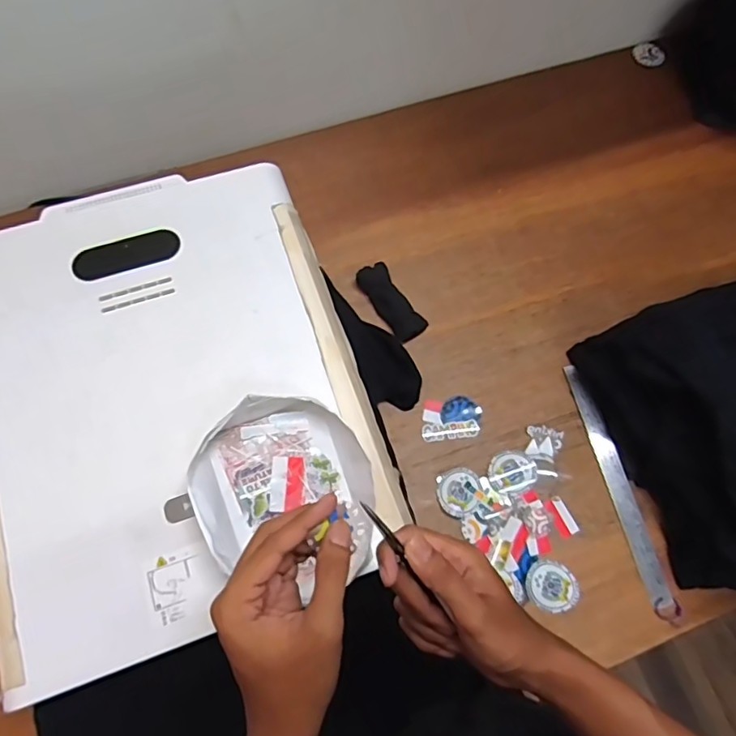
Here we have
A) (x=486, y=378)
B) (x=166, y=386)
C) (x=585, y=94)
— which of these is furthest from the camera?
(x=585, y=94)

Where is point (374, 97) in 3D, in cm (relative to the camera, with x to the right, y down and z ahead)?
(1.4, -56.2, 114.0)

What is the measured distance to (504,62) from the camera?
1.062m

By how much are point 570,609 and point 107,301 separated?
66.1cm

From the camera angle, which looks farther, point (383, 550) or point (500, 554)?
point (500, 554)

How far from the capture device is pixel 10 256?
0.634m

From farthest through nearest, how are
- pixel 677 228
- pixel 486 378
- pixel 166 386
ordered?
pixel 677 228 → pixel 486 378 → pixel 166 386

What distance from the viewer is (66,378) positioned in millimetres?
588

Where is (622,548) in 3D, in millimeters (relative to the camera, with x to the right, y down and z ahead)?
(328, 232, 706)

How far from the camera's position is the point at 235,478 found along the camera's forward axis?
0.548 meters

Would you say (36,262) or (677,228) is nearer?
(36,262)

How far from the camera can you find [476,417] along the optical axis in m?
0.763

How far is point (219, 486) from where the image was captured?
21.32 inches

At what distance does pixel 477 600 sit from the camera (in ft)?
1.184

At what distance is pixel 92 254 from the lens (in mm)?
643

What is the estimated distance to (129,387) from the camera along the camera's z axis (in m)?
0.592

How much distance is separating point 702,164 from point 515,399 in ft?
1.765

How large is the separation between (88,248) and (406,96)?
76.7 centimetres

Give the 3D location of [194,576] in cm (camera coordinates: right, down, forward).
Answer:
(-16.5, 19.9, 52.3)

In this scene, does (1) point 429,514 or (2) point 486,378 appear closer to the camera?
(1) point 429,514

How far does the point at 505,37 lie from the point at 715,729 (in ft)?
5.300

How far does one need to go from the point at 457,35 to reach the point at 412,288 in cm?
57.8

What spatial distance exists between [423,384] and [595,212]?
1.397ft
